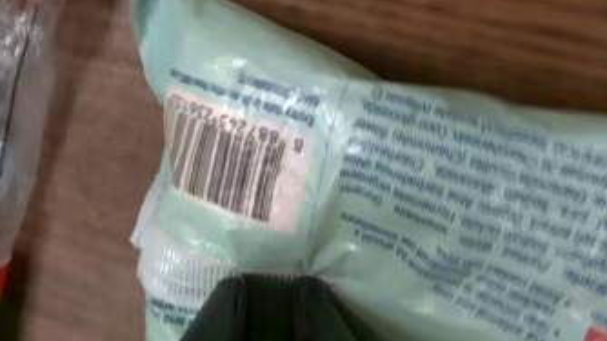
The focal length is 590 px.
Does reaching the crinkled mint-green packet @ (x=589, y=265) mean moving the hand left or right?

The answer is right.

